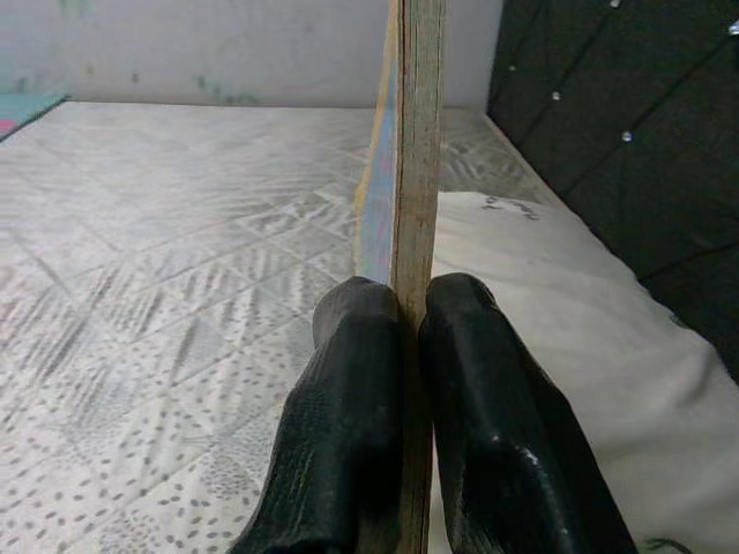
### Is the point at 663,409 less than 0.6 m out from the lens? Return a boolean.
True

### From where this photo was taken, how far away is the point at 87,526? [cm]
40.2 cm, roughly.

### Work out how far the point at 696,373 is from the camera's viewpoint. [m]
Close to 0.382 m.

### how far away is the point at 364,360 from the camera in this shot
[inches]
Roughly 2.6 in from the viewpoint.

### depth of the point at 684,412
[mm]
It's roughly 350 mm from the lens.

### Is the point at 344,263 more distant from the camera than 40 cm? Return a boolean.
True

